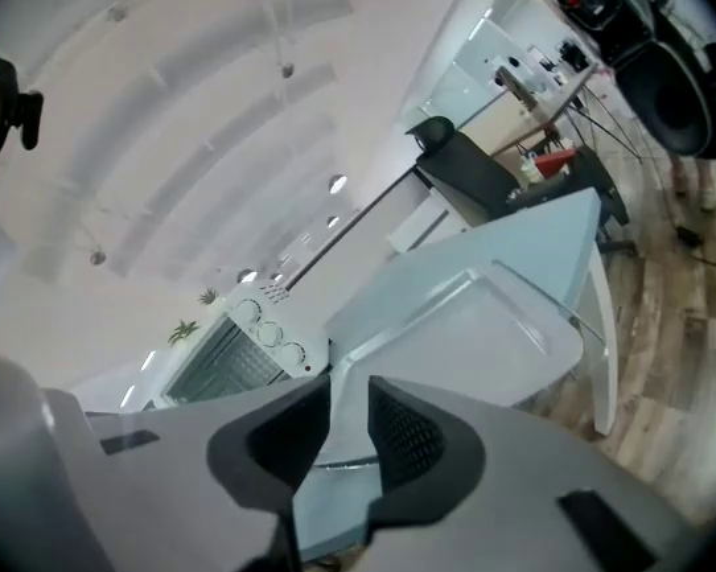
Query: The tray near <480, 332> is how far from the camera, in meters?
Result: Estimated at 0.198 m.
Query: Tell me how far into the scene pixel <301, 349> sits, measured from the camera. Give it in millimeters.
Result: 391 mm, roughly.
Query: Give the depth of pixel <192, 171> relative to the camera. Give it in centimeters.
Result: About 228.5 cm.
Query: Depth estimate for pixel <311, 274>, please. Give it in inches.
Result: 35.4 in from the camera.
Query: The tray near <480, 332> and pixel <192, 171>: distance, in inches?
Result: It's about 153.7 in.
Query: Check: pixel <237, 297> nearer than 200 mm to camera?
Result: No
